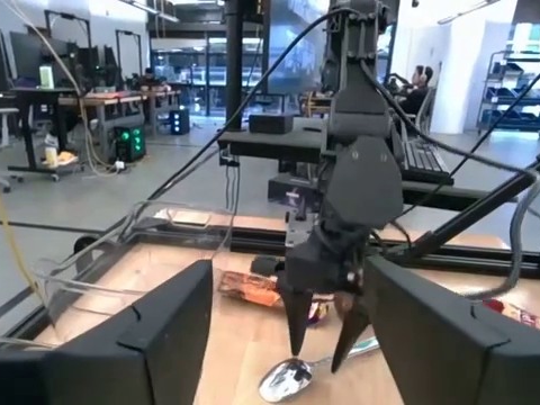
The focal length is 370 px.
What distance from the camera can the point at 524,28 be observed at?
15.536ft

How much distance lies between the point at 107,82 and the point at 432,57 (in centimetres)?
428.0

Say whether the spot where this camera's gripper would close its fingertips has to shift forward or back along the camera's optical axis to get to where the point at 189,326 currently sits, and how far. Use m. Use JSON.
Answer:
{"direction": "back", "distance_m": 0.030}

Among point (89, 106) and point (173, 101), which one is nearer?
point (89, 106)

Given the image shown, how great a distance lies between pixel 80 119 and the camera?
4.208 meters

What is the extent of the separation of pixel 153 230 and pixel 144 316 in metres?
0.646

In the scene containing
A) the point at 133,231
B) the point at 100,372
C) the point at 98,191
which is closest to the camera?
the point at 100,372

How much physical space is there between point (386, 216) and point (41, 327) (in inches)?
16.60

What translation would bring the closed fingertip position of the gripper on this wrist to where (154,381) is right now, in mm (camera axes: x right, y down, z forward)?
(-24, 11, -49)

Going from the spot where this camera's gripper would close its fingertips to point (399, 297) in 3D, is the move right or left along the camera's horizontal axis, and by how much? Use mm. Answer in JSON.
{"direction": "right", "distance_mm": 25}

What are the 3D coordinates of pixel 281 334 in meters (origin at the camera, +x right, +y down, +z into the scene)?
(0.014, 0.163, 0.448)

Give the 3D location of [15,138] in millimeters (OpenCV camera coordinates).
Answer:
(-2558, -638, 3503)

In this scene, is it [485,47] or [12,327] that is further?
[485,47]

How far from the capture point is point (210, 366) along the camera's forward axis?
15.46 inches

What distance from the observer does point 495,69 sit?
4887mm

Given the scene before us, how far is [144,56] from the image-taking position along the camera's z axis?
5.105m

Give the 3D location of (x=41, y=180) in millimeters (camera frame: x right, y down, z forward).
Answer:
(-2438, -233, 3733)

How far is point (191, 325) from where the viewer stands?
0.267 ft

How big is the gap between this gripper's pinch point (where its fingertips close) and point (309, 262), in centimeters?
21.9

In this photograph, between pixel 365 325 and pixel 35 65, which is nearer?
pixel 365 325

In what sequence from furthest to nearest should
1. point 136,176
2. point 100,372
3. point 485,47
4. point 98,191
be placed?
point 485,47, point 136,176, point 98,191, point 100,372

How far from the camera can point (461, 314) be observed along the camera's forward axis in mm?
70

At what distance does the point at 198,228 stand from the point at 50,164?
12.615 feet

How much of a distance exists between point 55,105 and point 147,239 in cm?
390.2

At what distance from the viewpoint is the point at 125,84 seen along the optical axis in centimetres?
495.6

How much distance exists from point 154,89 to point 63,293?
522.8cm

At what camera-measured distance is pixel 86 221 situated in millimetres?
2830
